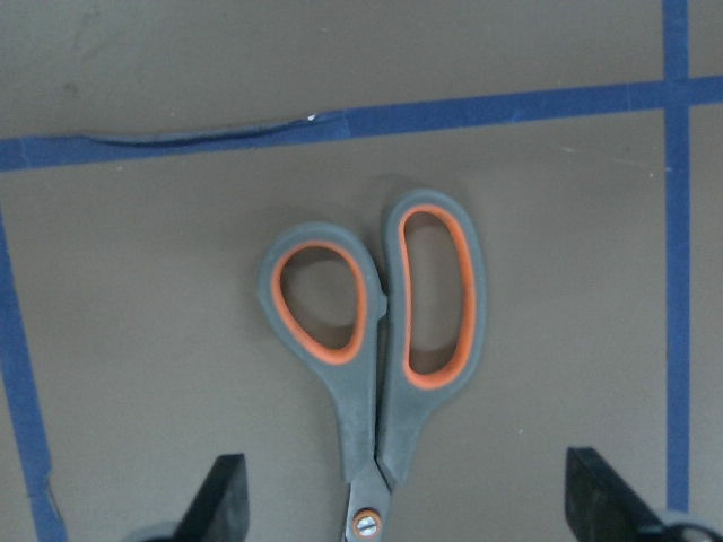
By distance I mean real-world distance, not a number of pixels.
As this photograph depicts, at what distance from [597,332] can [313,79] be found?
5.46 inches

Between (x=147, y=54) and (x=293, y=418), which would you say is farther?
(x=293, y=418)

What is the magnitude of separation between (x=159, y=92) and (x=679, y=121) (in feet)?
0.598

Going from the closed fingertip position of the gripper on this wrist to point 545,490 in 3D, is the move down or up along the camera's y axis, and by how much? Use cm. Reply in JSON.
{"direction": "down", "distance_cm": 2.8}

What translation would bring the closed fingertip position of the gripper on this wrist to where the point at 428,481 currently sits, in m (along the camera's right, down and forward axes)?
(0.013, 0.021, 0.039)

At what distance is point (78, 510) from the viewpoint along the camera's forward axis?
0.604 ft

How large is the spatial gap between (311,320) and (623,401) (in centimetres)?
12.6

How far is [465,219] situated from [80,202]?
0.128 m

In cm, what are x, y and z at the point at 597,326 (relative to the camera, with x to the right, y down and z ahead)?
(8.9, 2.0, 19.9)

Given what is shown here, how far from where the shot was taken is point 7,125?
0.164 meters

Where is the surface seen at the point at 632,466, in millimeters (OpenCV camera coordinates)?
(108, 78, 210)

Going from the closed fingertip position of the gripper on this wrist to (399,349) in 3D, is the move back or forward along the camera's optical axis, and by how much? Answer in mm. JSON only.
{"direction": "forward", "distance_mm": 22}

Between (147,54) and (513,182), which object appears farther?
(513,182)

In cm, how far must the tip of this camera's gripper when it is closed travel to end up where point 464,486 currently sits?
5.4

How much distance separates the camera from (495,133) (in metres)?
0.183

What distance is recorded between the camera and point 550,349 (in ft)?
0.648

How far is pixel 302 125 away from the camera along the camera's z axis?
0.574 ft

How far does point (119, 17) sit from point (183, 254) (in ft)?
0.251

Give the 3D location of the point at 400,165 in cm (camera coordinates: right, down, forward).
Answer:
(1.3, -3.7, 18.1)

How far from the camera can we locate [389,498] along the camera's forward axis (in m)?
0.192

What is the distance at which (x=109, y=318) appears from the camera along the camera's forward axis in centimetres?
17.6

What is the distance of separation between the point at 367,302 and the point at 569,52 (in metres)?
0.112

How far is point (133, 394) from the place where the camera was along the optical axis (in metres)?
0.181

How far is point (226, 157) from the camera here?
173 mm
